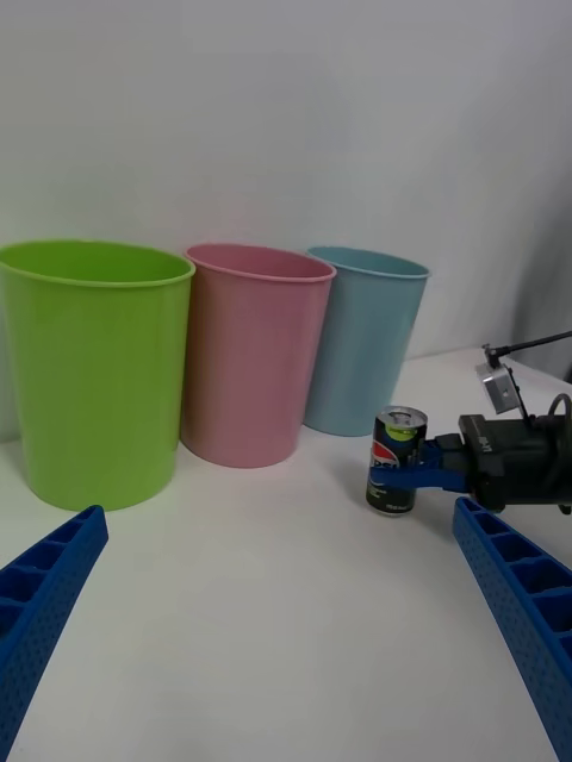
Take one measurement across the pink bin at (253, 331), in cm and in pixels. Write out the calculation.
True span ≈ 26.2 cm
Edges: (236, 465), (263, 248)
Apparent span = √((263 - 236)² + (465 - 248)²) = 219 px
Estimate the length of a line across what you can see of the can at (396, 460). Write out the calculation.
True span ≈ 4.4 cm
Edges: (370, 456), (415, 464)
Apparent span = √((415 - 370)² + (464 - 456)²) = 46 px
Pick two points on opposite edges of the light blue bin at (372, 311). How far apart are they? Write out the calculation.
True span ≈ 26.2 cm
Edges: (364, 434), (369, 251)
Apparent span = √((369 - 364)² + (434 - 251)²) = 183 px
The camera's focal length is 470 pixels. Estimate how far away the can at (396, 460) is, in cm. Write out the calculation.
Distance from the camera = focal length · true span / apparent span = 470 · 4.4 / 46 = 45.0 cm
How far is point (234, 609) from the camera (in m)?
0.350
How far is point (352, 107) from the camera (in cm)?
60.6
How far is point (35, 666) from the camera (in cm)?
9.8
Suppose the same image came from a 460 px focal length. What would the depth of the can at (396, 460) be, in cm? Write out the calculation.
Distance from the camera = focal length · true span / apparent span = 460 · 4.4 / 46 = 44.0 cm
